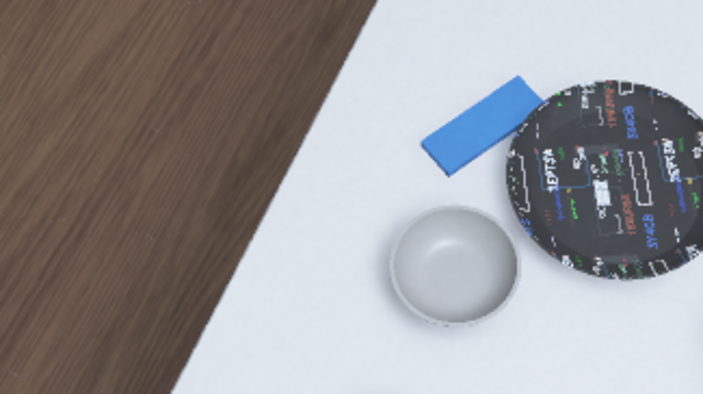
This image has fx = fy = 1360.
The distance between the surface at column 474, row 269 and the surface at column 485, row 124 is 116 mm.
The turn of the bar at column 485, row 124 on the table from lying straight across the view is 36°.
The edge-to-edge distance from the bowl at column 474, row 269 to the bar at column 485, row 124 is 39 mm.
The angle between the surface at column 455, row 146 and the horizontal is 0°.
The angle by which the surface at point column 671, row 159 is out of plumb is 90°.
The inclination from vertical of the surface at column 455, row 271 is 90°.
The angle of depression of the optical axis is 63°.
